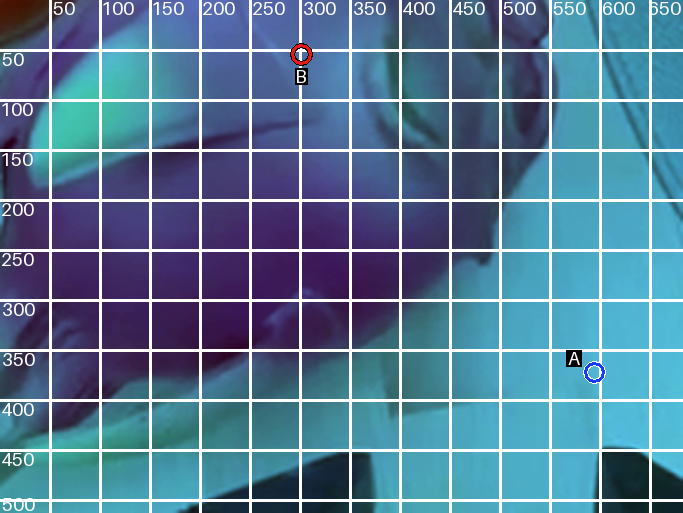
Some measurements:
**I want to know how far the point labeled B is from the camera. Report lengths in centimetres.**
15.9

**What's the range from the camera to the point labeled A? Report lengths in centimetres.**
23.3

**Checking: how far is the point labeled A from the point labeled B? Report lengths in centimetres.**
11.5

